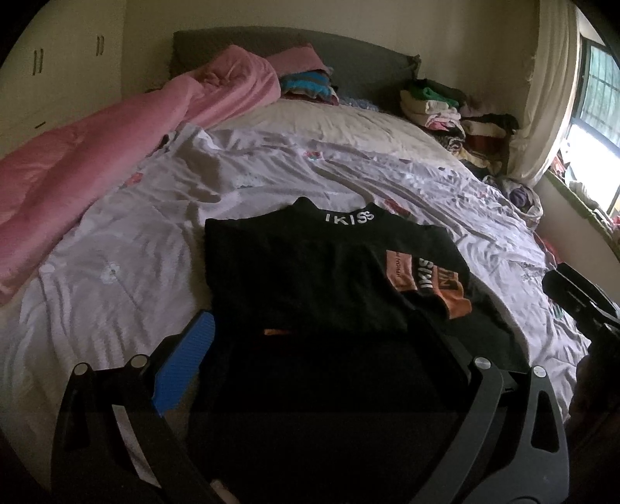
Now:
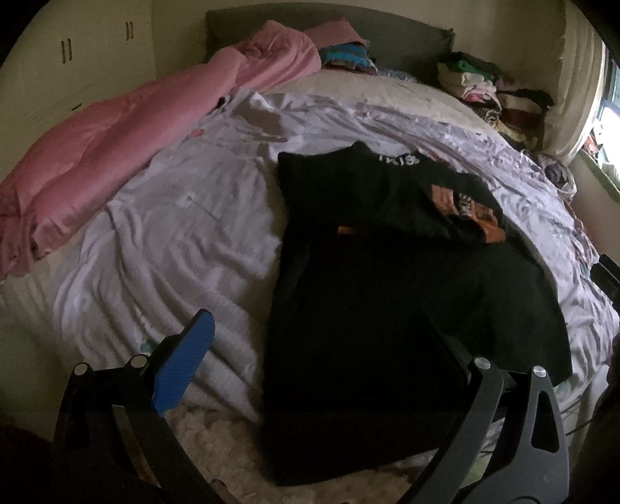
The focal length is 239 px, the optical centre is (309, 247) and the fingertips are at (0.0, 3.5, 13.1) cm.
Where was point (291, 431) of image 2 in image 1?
out of view
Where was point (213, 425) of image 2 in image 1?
out of view
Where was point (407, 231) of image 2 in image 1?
[352, 328]
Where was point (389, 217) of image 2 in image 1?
[331, 309]
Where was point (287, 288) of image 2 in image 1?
[207, 402]
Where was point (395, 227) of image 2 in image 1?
[338, 325]
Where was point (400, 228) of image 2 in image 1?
[344, 326]
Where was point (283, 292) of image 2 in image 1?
[202, 407]
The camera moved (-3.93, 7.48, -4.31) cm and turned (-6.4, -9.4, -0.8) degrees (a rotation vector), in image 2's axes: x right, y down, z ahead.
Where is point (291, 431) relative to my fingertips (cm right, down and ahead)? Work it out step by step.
Match in image 1: out of view, so can't triangulate
Depth ≈ 14.3 cm
Right of the camera ≈ -1.4 cm
Down from the camera ≈ 14.2 cm
Offset = (right, down, depth) − fingertips = (-1.4, 14.2, 14.3) − (0.0, 3.5, 13.1) = (-1.4, 10.7, 1.2) cm
Between the fingers? no
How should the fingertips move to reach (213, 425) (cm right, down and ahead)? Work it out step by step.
Match in image 1: out of view, so can't triangulate
Depth ≈ 14.2 cm
Right of the camera ≈ -7.8 cm
Down from the camera ≈ 14.5 cm
Offset = (right, down, depth) − fingertips = (-7.8, 14.5, 14.2) − (0.0, 3.5, 13.1) = (-7.8, 11.0, 1.1) cm
Between the fingers? no
